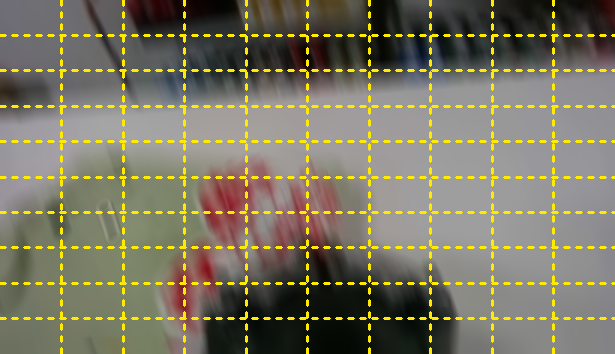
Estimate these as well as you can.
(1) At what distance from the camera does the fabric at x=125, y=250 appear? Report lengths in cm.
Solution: 26.1 centimeters
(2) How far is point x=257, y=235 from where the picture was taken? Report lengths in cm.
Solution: 25.2 centimeters
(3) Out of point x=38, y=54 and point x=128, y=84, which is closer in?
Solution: point x=128, y=84
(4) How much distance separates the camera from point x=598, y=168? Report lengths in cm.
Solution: 25.0 centimeters
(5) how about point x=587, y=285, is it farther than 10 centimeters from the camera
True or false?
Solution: true
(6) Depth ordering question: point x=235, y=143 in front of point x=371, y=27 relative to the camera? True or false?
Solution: true
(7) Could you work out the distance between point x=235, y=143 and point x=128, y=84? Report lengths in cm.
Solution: 112.6 centimeters
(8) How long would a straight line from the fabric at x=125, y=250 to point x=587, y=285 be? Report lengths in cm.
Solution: 32.4 centimeters
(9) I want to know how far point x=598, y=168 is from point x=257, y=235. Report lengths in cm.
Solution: 27.5 centimeters
